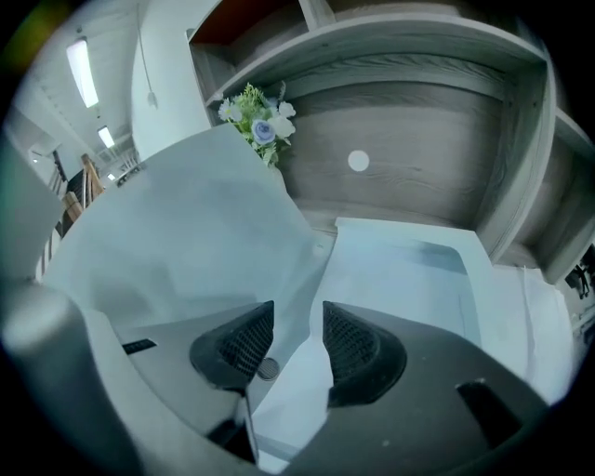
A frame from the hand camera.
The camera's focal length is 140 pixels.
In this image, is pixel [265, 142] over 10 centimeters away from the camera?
Yes.
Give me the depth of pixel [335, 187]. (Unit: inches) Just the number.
14.4
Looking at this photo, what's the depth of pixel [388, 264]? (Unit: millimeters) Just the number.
194
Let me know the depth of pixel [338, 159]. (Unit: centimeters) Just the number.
31.1
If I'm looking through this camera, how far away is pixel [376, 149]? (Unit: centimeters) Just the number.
25.0
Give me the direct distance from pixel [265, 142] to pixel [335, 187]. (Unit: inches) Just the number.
8.8
